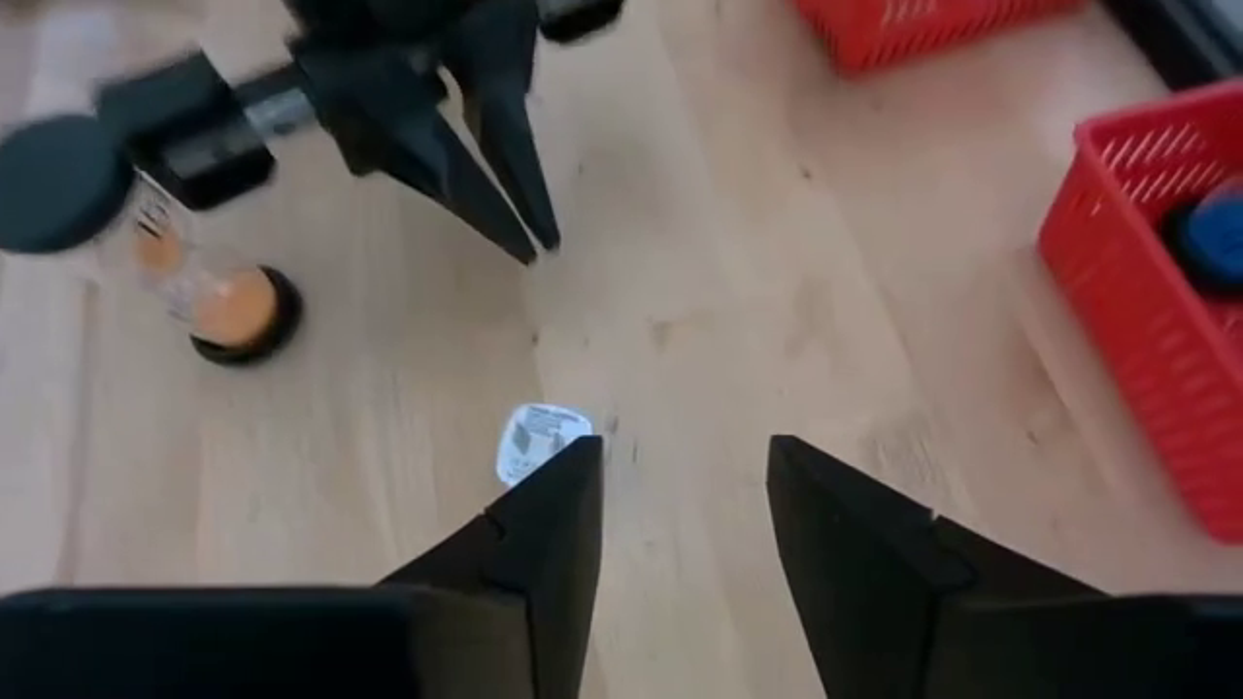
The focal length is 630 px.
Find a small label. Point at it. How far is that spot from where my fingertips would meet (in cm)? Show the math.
Where the fingertips would meet: at (686, 461), depth ≈ 10.9 cm
Small label: at (540, 437), depth ≈ 20.5 cm
Forward = object depth − fingertip depth = 20.5 − 10.9 = 9.6 cm
Right of the fingertips ≈ -3.8 cm
Down from the fingertips ≈ 0.9 cm
Total distance = √(forward² + right² + down²) = √(9.6² + (-3.8)² + 0.9²) = 10.4 cm
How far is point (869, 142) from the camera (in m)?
0.279
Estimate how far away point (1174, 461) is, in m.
0.212
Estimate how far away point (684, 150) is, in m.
0.285
